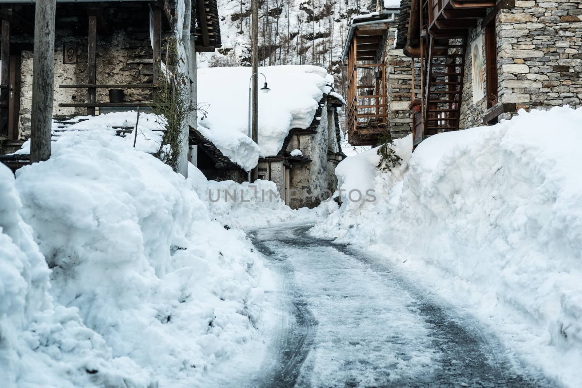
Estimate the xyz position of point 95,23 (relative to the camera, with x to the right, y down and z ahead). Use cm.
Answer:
(-424, -368, 1062)

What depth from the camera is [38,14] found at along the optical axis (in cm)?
480

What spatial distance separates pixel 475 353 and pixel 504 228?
211cm

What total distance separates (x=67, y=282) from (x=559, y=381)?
3519 mm

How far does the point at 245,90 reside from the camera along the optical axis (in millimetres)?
25609

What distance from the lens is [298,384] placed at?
3.46 metres

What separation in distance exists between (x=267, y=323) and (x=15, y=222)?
106 inches

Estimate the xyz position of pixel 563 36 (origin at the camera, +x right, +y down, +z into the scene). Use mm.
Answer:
(5662, -3279, 10203)

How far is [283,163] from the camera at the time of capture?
72.0ft

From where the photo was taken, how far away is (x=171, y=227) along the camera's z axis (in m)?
4.82

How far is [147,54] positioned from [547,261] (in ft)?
33.9

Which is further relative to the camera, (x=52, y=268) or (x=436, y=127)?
(x=436, y=127)

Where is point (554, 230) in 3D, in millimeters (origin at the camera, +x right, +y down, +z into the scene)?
(2448, 342, 4570)

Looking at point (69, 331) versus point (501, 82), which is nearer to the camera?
point (69, 331)

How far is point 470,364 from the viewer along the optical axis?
3775 mm

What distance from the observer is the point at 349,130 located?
1817 centimetres

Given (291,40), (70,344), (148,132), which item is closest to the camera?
(70,344)

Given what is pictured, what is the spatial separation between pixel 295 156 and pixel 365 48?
5.98m

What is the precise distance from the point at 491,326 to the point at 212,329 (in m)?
2.60

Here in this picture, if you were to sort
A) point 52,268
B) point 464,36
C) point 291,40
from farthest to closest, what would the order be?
point 291,40 > point 464,36 > point 52,268

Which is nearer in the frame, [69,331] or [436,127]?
[69,331]

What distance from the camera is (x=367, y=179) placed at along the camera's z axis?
1450cm

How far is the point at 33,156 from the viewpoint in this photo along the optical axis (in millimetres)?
4664
